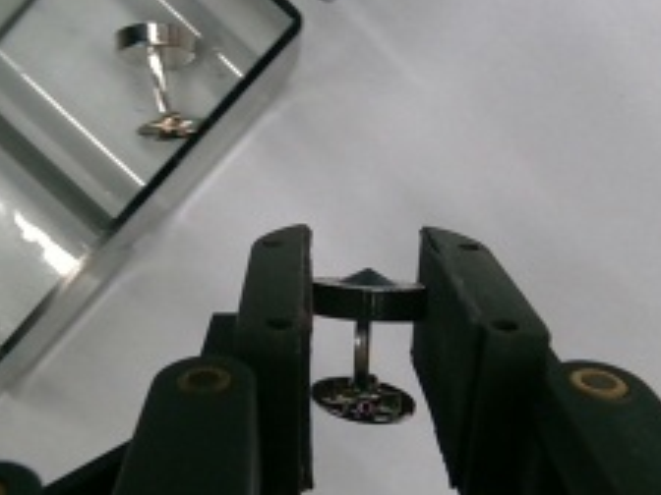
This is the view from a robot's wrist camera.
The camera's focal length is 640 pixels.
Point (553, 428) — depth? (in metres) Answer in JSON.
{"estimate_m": 0.068}
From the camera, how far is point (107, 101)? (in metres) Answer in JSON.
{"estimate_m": 0.160}
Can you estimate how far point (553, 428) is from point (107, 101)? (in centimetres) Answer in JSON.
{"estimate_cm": 13.4}
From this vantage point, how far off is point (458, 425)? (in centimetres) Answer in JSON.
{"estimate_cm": 7.8}
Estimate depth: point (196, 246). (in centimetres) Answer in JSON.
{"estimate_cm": 16.6}
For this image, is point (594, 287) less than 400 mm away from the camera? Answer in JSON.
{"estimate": true}
